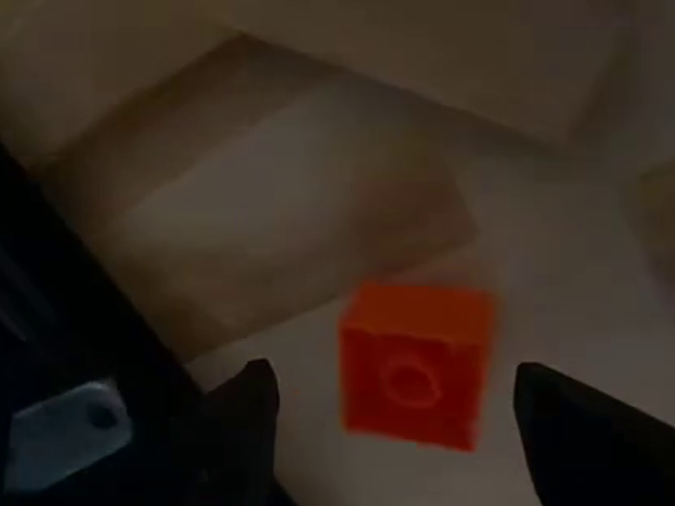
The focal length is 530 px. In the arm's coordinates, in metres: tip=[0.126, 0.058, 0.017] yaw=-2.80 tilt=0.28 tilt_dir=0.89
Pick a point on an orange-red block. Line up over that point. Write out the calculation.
Orange-red block: at (418, 365)
Where the gripper would land: (407, 377)
Gap right in the image: about 0.002 m
Gap up in the image: about 0.003 m
Image right, in the arm's axes = (cos(yaw), sin(yaw)) = (cos(-2.80), sin(-2.80)) = (-0.942, -0.335)
Image up, in the arm's axes = (-sin(yaw), cos(yaw)) = (0.335, -0.942)
Move = gap right * image right + gap up * image up = 0.002 * (-0.942, -0.335) + 0.003 * (0.335, -0.942) = (-0.001, -0.003) m
Goal = tip + move = (0.126, 0.058) + (-0.001, -0.003) = (0.125, 0.055) m
Distance to move = sqrt((-0.001)^2 + (-0.003)^2) = 0.003 m
Lined up to begin with (within 0.02 m)? 0.003 < 0.02, so yes
